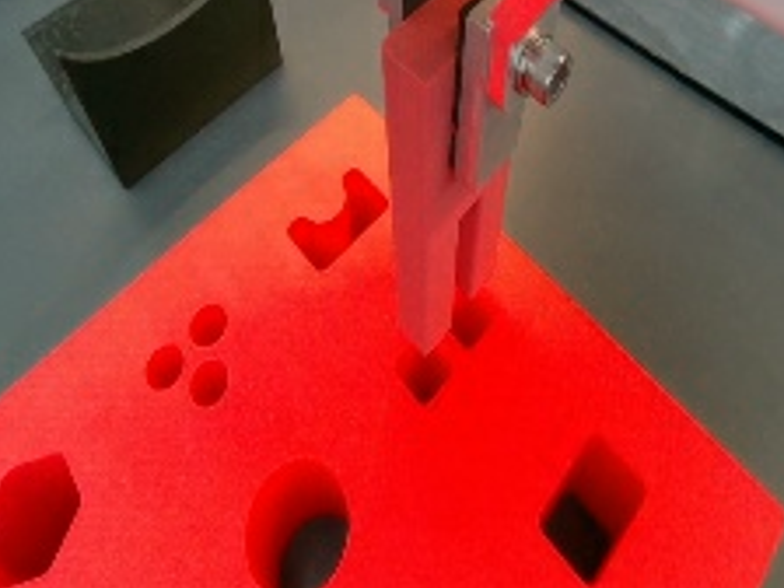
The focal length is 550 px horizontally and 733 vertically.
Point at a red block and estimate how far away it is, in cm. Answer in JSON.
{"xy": [519, 498], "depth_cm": 18.8}
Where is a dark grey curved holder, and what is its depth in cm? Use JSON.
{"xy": [155, 50], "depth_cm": 30.0}
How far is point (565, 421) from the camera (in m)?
0.200
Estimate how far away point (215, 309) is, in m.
0.228
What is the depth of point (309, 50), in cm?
37.9
